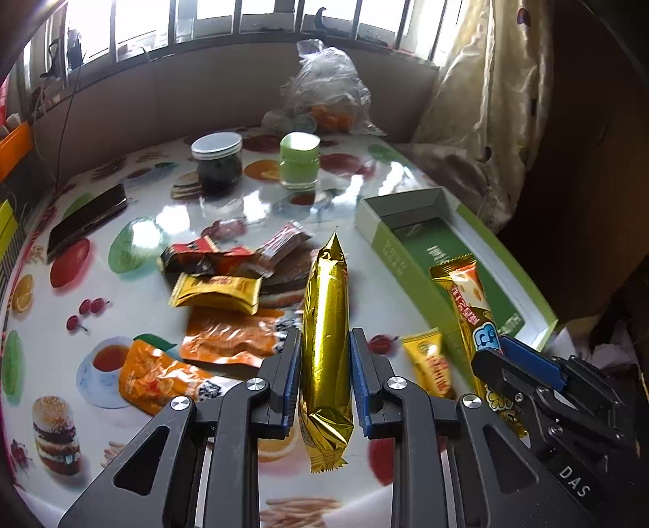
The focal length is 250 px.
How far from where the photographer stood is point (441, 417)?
0.063 m

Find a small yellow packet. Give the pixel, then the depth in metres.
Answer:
[430,362], 0.177 metres

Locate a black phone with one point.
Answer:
(87, 221)

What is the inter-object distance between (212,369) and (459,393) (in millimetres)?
208

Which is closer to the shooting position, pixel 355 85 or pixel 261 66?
pixel 355 85

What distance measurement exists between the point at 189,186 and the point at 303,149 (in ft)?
0.564

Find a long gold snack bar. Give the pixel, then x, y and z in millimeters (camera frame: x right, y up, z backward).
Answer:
(327, 325), at (2, -24, -114)

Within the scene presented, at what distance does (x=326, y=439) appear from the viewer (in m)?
0.086

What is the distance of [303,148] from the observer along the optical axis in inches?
10.90

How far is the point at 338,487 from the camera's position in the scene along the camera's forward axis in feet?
0.418

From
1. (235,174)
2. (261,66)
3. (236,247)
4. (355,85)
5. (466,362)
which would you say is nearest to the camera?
(466,362)

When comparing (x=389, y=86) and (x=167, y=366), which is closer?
(x=167, y=366)

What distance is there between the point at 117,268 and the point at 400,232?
0.333m

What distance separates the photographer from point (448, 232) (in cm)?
30.2

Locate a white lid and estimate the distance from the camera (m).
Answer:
(216, 143), 0.276 m

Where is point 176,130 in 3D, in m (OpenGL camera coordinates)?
(-0.322, 0.313, -0.413)

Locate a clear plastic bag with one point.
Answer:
(325, 89)

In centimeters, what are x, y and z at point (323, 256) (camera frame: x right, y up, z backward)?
(0.1, 1.0, -14.6)

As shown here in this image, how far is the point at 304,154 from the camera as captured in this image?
0.920 ft

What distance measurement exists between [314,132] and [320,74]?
126 millimetres

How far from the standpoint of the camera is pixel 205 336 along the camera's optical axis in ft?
0.593

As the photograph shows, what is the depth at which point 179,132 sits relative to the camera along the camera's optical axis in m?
0.420

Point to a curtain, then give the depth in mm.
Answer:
(487, 102), 420 mm
